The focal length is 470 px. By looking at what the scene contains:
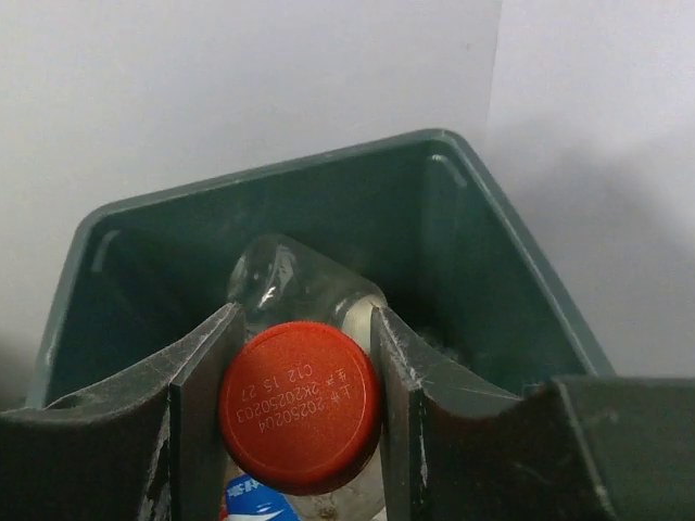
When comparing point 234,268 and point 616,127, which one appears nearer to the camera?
point 234,268

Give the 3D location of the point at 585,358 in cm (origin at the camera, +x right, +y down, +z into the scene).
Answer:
(10.8, 4.5, 21.8)

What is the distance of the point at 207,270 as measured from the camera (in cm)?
36.9

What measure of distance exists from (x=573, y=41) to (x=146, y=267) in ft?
1.294

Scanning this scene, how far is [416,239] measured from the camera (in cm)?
38.9

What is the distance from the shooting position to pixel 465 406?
0.070 metres

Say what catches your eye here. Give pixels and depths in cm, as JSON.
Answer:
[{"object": "red-capped bottle", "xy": [299, 413], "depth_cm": 10.7}]

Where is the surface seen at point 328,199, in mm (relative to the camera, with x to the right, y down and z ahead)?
(-14, -45, 342)

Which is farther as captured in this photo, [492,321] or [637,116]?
[637,116]

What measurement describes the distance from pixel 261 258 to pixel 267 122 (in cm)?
18.8

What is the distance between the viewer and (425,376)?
0.292ft

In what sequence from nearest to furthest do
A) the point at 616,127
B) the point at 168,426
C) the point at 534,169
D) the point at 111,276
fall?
1. the point at 168,426
2. the point at 111,276
3. the point at 616,127
4. the point at 534,169

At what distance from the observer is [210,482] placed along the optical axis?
10.6 centimetres

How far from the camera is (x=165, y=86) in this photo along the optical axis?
0.406 m

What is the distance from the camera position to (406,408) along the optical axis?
0.086 meters

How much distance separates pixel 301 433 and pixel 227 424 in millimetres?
17

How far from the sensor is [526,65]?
1.532ft

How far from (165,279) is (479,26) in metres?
0.391
